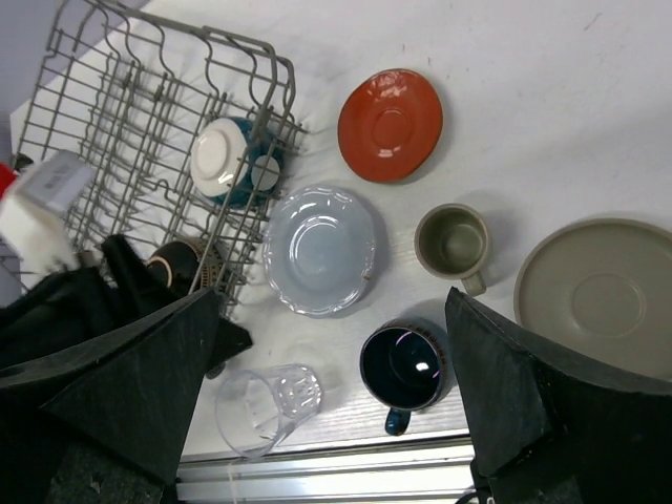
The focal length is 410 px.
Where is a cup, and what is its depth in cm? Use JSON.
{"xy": [452, 235], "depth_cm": 40.5}
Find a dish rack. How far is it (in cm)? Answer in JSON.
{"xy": [127, 100], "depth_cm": 65.4}
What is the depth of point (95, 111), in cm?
69.3
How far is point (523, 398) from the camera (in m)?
0.085
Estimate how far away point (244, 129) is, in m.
0.469
